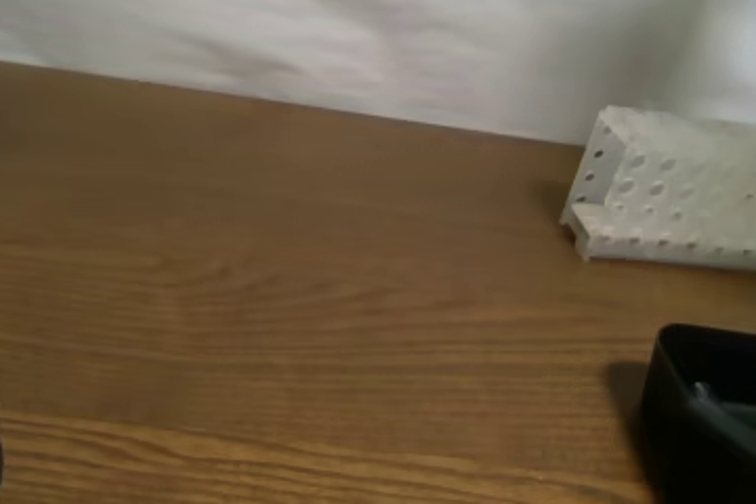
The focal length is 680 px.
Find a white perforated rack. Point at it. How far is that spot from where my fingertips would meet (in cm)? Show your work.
Where the fingertips would meet: at (327, 444), depth ≈ 9.6 cm
White perforated rack: at (702, 192), depth ≈ 45.8 cm
Forward = object depth − fingertip depth = 45.8 − 9.6 = 36.2 cm
Right of the fingertips ≈ 25.5 cm
Down from the fingertips ≈ -3.6 cm
Distance = √(forward² + right² + down²) = √(36.2² + 25.5² + (-3.6)²) = 44.4 cm
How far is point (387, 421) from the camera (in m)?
0.328
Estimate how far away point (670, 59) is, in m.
0.606
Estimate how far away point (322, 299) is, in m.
0.402
